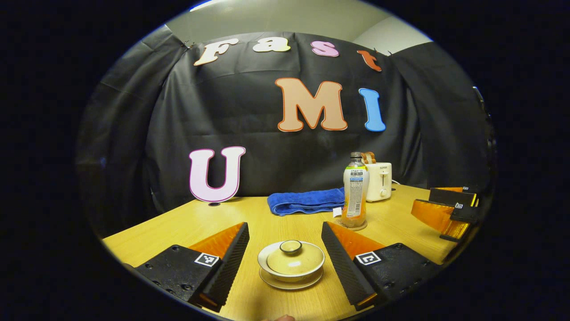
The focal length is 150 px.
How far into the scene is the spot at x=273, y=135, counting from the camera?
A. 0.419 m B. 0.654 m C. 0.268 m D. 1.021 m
B
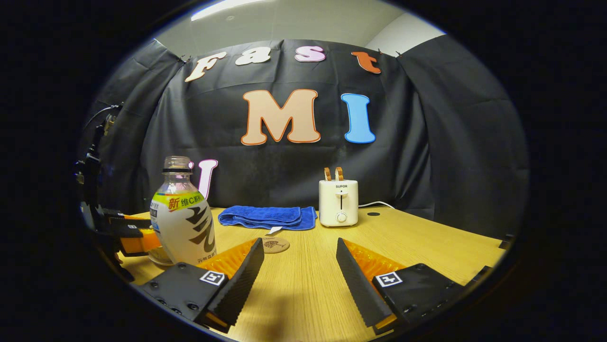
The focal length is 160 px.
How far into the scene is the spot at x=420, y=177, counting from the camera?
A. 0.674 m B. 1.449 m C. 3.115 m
A
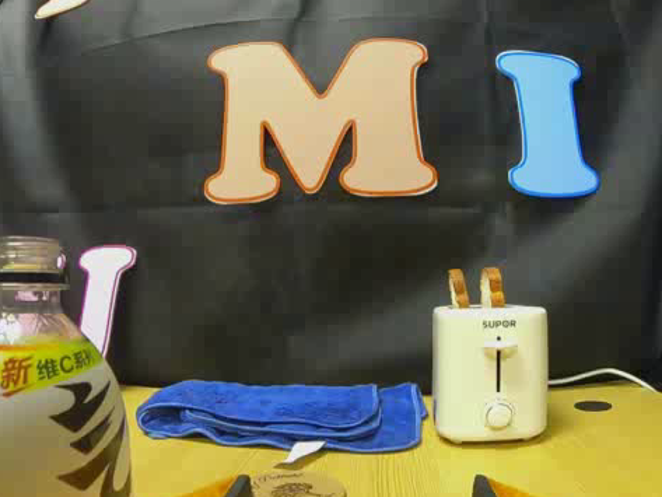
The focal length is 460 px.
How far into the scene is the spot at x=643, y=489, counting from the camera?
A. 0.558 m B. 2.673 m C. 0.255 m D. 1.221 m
C
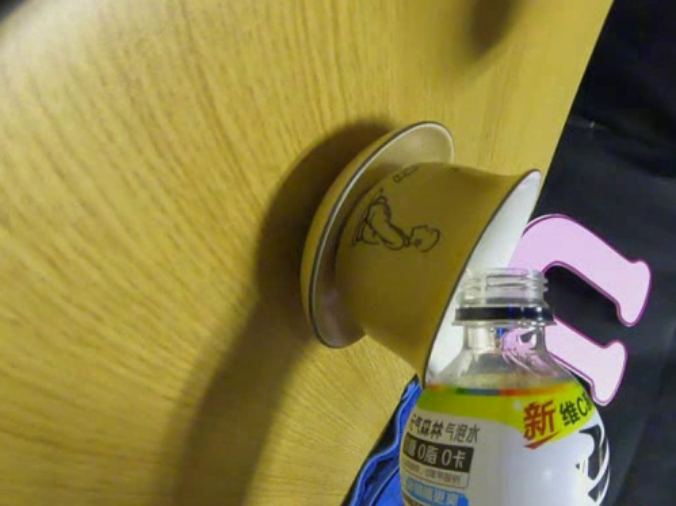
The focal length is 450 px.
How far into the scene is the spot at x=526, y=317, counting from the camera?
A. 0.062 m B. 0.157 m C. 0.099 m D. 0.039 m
C
